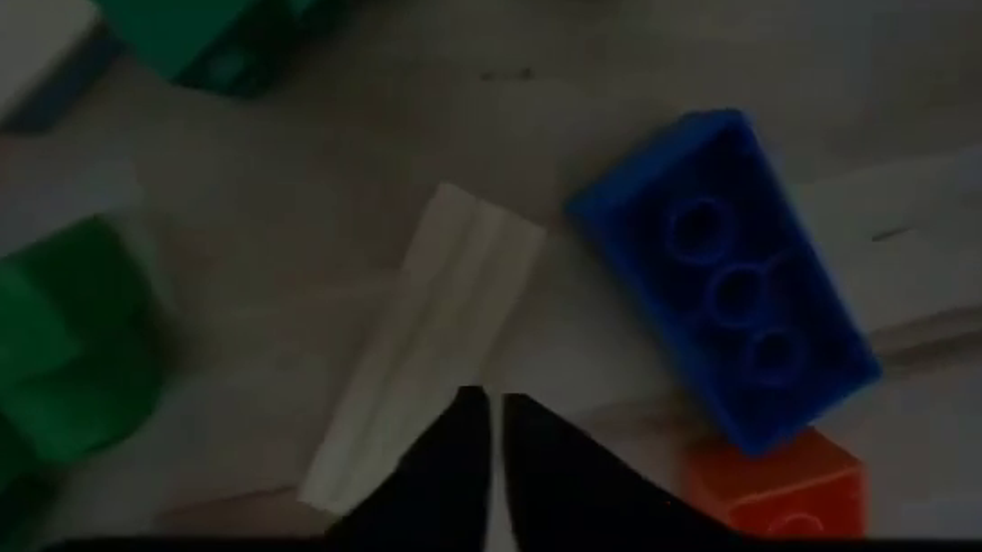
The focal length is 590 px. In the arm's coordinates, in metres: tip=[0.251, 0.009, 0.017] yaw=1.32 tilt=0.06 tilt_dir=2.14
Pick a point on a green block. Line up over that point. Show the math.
Green block: at (0, 327)
Going straight down, the gripper lands at: (483, 347)
Offset right in the image ≈ -0.086 m
Offset up in the image ≈ 0.017 m
Image right, in the arm's axes = (cos(yaw), sin(yaw)) = (cos(1.32), sin(1.32)) = (0.248, 0.969)
Image up, in the arm's axes = (-sin(yaw), cos(yaw)) = (-0.969, 0.248)
Move = offset right × image right + offset up × image up = -0.086 × (0.248, 0.969) + 0.017 × (-0.969, 0.248) = (-0.038, -0.079) m
Target = tip + move = (0.251, 0.009) + (-0.038, -0.079) = (0.213, -0.070) m
Length of the move = √((-0.038)² + (-0.079)²) = 0.088 m
Lined up to begin with (within 0.02 m)? 0.088 ≥ 0.02, so no
